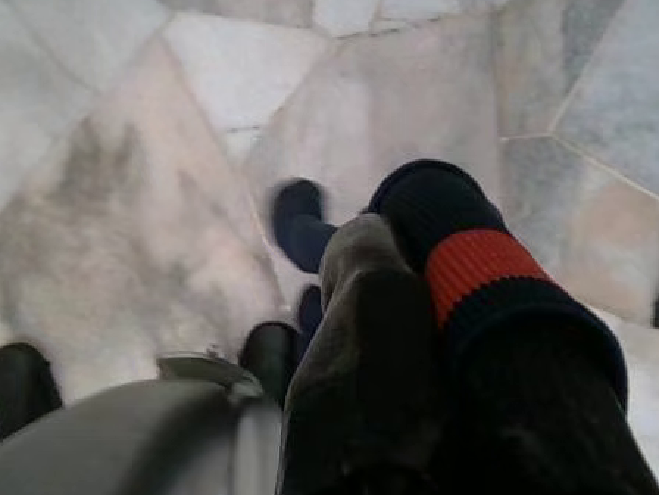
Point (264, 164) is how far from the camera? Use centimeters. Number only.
65.2
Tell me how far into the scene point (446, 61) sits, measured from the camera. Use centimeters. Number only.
65.3
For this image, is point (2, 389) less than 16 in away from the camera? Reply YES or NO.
NO
